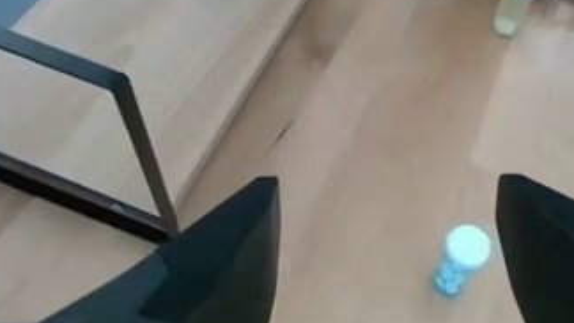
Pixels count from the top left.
depth margin the surface at (454, 23) over the surface at (59, 245) - 11 cm
camera-nearest of the surface at (395, 96) and the surface at (108, 238) - The surface at (108, 238)
distance to the surface at (557, 45) minus distance to the surface at (204, 77) - 8 cm
estimated 3D distance, the surface at (454, 23) to the surface at (404, 6) - 5 cm
sensor-to-surface at (404, 6) distance - 55 cm
distance from the surface at (395, 96) to the surface at (108, 238) - 25 cm
the surface at (59, 245)–the surface at (204, 77) distance - 16 cm
